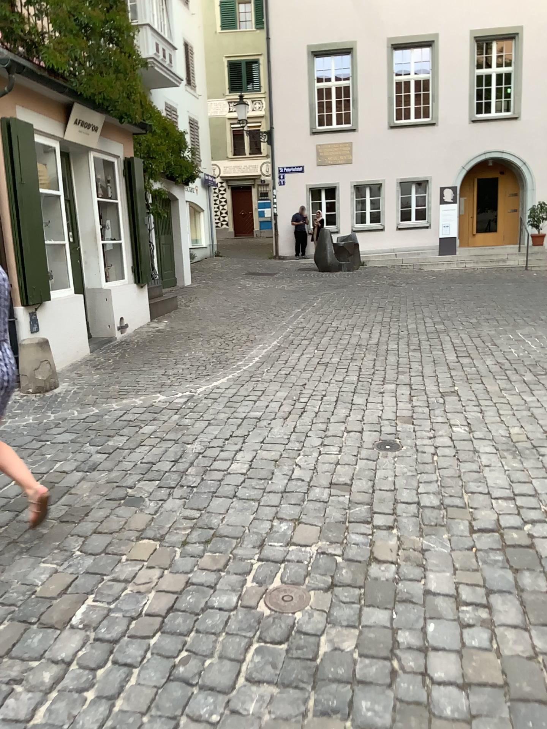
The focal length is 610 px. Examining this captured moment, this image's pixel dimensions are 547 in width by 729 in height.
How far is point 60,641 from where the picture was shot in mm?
2279

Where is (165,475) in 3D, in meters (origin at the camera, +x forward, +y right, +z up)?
(3.72, -0.67, -0.69)

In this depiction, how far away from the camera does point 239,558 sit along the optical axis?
2809 mm

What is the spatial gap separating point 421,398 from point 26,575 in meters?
3.29

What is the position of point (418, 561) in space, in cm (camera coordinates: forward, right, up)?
(273, 65, -89)

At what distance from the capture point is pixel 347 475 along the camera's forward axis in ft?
12.0

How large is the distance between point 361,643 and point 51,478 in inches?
89.5

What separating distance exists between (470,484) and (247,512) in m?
1.28

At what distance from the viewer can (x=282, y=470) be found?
12.3ft

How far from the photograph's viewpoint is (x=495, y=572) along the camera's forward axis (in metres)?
2.63

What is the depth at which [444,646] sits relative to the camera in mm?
2188

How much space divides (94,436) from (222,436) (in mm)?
935

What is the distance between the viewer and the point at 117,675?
210 centimetres

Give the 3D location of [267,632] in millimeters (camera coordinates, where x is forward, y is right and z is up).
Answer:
(2301, -26, -1021)

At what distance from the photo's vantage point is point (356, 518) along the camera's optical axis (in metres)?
3.14

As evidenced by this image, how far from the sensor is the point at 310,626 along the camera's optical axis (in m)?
2.33

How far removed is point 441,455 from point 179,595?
2.00 meters
